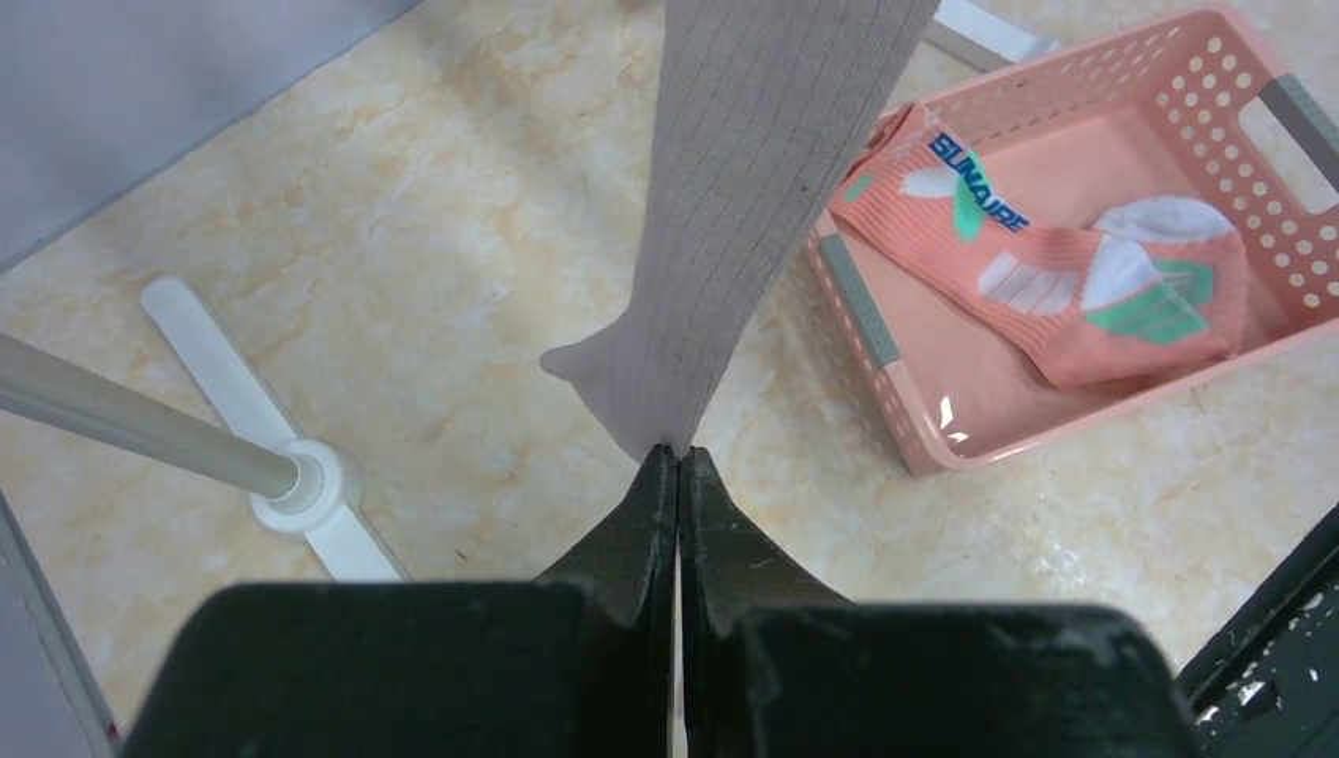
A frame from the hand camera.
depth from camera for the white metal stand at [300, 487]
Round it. ~0.39 meters.
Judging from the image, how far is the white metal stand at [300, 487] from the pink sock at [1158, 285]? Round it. ~0.52 meters.
